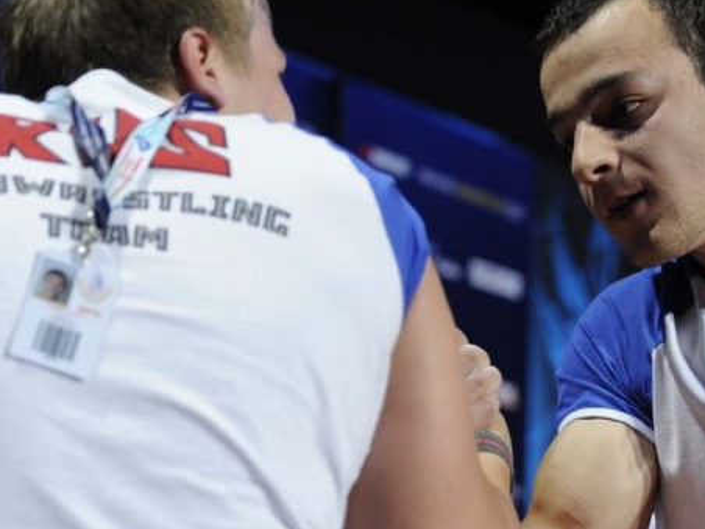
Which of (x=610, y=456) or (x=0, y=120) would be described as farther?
(x=610, y=456)

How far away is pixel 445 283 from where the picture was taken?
15.8 feet

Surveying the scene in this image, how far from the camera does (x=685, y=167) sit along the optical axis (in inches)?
89.2

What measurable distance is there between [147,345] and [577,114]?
1.25m

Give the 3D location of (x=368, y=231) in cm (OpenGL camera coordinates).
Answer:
(1, 3, -128)

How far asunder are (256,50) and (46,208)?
13.4 inches

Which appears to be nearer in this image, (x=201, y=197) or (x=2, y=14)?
(x=201, y=197)

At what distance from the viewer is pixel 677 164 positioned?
2.26 metres

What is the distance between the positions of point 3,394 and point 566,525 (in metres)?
1.17

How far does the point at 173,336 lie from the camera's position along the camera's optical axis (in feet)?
3.90

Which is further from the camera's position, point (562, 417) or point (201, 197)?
point (562, 417)

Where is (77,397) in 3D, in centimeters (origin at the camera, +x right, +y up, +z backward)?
(-19, -9, -117)

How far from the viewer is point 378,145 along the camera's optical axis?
484 centimetres

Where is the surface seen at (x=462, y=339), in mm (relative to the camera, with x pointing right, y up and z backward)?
(105, -71, -1585)

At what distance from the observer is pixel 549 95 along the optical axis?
93.0 inches

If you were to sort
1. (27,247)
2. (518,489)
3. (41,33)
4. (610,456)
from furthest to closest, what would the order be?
(518,489) → (610,456) → (41,33) → (27,247)

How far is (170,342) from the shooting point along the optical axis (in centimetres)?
119

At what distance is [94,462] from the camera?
1.15m

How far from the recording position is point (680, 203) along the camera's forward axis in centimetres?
223

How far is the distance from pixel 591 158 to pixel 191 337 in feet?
3.83

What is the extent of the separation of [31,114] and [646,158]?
45.6 inches

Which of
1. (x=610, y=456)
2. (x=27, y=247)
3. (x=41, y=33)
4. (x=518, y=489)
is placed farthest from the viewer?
(x=518, y=489)

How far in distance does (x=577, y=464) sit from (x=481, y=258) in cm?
288
